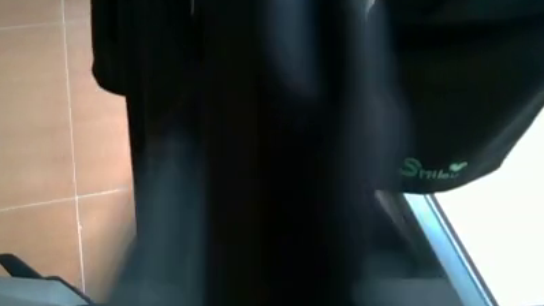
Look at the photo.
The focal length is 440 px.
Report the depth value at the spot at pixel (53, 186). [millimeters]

approximately 1208 mm

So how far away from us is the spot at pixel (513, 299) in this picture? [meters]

approximately 1.194 m

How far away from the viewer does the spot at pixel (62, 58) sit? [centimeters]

approximately 149.2 cm

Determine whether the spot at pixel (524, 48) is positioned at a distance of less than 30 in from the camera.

yes

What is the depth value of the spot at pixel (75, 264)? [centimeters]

approximately 109.5 cm

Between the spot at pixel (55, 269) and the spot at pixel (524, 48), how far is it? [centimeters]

approximately 109.0 cm

